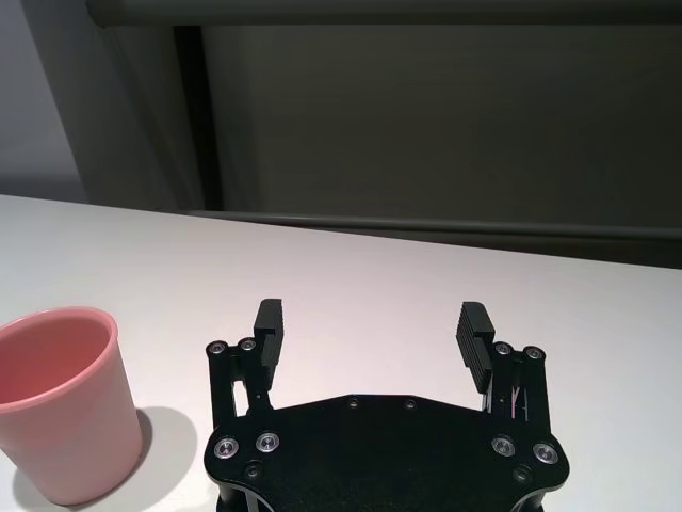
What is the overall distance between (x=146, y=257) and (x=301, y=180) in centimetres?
55.8

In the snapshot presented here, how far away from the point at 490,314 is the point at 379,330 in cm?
9.5

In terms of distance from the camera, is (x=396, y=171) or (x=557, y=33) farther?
(x=396, y=171)

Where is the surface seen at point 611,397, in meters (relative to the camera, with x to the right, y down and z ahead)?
(0.175, 0.089, 0.273)

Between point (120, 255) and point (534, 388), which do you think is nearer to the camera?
point (534, 388)

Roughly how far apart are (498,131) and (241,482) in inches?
34.58

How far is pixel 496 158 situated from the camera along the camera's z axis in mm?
875

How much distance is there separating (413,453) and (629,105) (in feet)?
3.072

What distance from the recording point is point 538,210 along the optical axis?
92.6 centimetres

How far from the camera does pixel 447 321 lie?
0.341 metres

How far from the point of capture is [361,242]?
456 mm

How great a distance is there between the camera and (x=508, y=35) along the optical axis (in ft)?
2.491

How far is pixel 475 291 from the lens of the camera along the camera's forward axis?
37.6cm

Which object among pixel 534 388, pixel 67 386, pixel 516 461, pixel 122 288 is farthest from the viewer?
pixel 122 288

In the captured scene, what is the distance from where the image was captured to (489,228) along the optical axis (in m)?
0.763

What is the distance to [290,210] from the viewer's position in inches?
39.16

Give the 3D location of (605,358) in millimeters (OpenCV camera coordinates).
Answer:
(190, 71, 302)

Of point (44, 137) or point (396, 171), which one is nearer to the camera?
point (44, 137)

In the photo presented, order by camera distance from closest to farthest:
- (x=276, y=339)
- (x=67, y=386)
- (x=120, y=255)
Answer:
(x=276, y=339)
(x=67, y=386)
(x=120, y=255)

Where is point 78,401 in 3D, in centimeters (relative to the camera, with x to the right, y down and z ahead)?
(-11.8, 6.3, 18.5)

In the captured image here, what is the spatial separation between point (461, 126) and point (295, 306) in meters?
0.644

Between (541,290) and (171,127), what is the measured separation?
77.7 centimetres

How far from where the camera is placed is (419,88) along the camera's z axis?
82.0 cm
